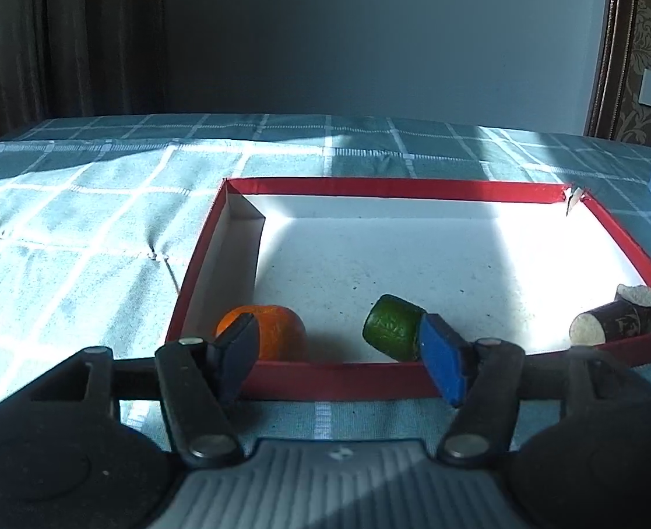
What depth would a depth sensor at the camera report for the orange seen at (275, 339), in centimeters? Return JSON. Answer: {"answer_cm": 19.9}
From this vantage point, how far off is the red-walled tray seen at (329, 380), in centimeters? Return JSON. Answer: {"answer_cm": 19.5}
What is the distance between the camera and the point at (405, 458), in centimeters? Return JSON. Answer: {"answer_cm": 6.1}
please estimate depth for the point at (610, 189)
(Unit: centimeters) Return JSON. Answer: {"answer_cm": 44.5}
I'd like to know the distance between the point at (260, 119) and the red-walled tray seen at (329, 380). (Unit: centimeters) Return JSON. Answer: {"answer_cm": 47.2}
